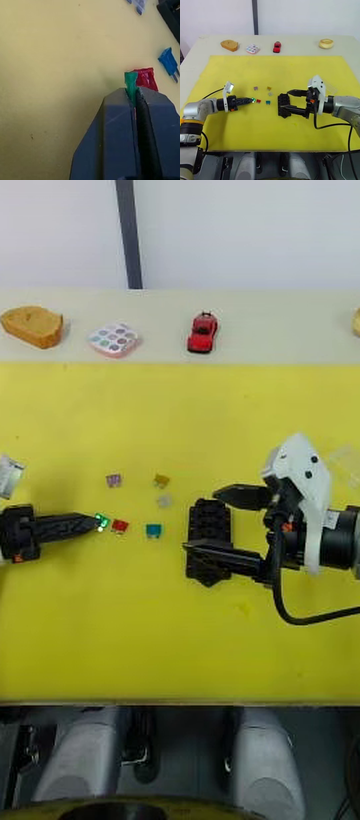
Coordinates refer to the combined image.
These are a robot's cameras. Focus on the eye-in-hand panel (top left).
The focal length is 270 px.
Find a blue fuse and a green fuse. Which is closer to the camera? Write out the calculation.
Blue fuse: pixel (167, 61), depth ≈ 17.8 cm
Green fuse: pixel (129, 85), depth ≈ 10.8 cm
Depths: 10.8 < 17.8
Answer: green fuse
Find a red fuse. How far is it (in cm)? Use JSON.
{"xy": [146, 77], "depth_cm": 13.6}
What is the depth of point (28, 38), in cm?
9.9
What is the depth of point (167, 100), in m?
0.09
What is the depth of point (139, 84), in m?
0.13
